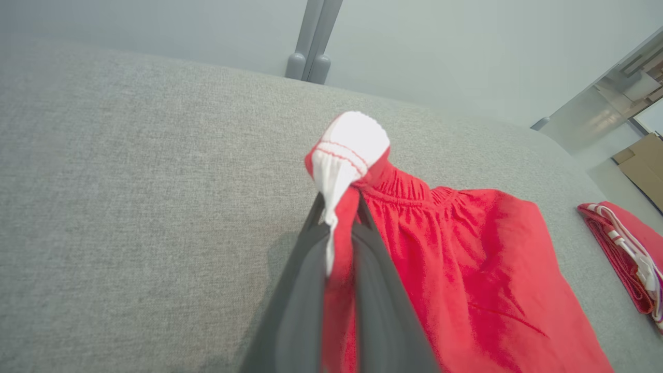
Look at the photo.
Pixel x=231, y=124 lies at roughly 21.6 cm from the camera.
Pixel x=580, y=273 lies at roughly 27.1 cm from the camera.
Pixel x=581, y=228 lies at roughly 33.0 cm from the camera.
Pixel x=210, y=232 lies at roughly 15.8 cm from the camera.
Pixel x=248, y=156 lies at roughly 20.2 cm from the camera.
